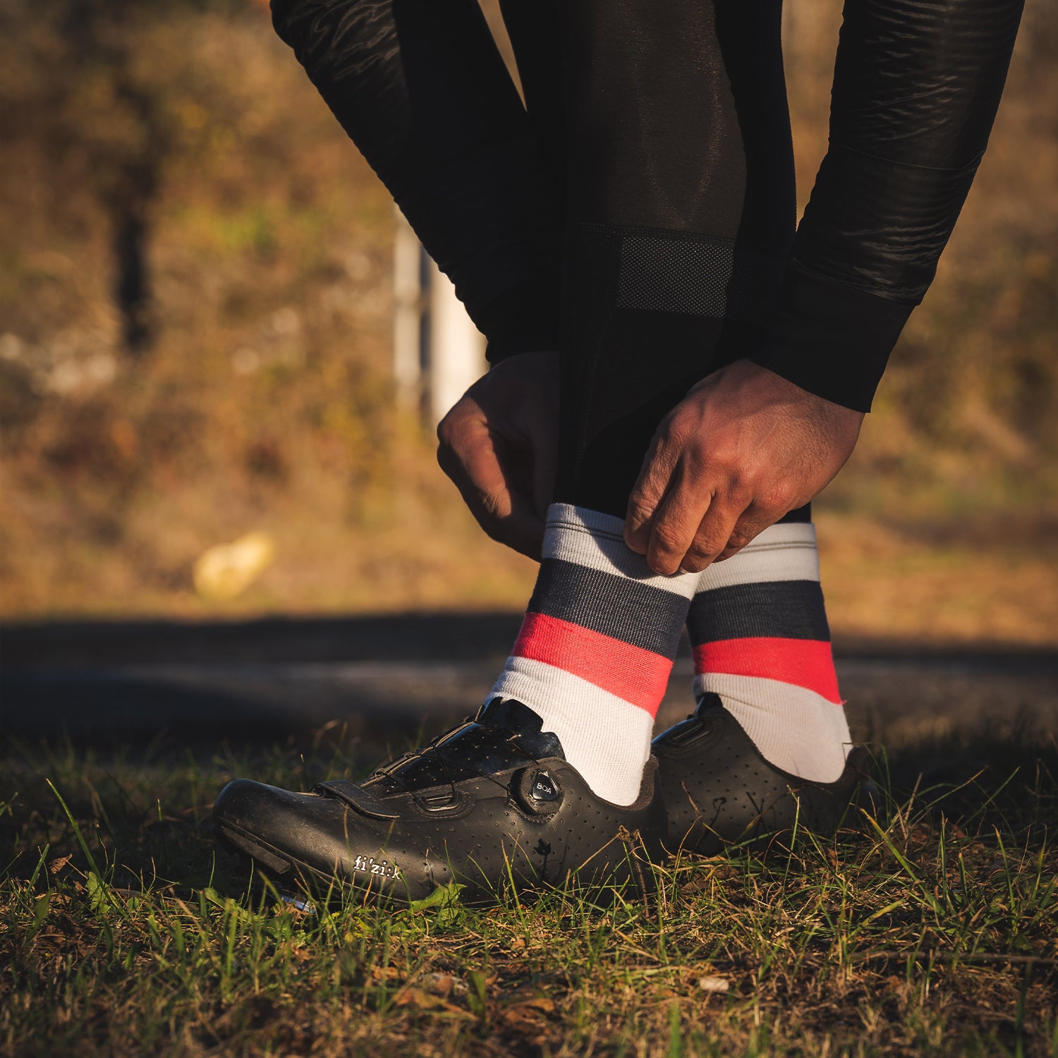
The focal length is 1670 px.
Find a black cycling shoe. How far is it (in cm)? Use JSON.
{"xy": [454, 819], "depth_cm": 101.3}
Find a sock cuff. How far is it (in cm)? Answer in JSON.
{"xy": [604, 548], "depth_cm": 106.3}
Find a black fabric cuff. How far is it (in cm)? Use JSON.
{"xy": [829, 338], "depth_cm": 99.0}
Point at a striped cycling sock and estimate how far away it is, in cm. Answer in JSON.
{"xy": [597, 647], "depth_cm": 105.7}
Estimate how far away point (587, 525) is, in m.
1.07
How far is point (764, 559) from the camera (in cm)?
116.8
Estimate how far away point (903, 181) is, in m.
0.97
